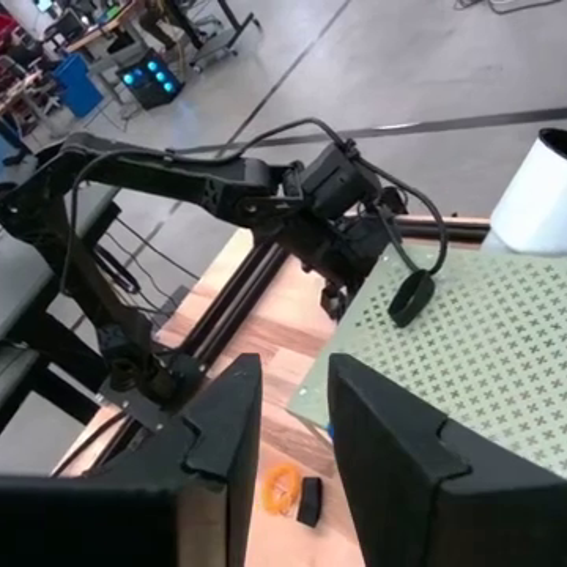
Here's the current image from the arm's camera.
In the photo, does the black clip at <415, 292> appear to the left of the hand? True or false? false
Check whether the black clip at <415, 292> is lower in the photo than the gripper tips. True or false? False.
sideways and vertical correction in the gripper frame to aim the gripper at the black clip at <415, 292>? You'd move 5.7 in right and 4.5 in down.
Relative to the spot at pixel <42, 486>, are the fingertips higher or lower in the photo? The fingertips are higher in the photo.
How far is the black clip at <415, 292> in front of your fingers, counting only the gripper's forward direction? 13.6 in from the fingertips.
